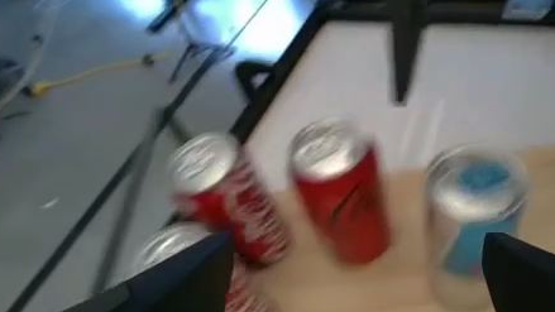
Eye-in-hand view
**Would you say the point at (249, 51) or the point at (54, 252) is farther from the camera?**
The point at (249, 51)

**What is the depth value of the point at (226, 153)? No need to be exact. Write numbers in words.**
Thirty centimetres

**Depth reading at the point at (247, 37)? No need to be exact. Write numbers in words.**
Two hundred forty-one centimetres

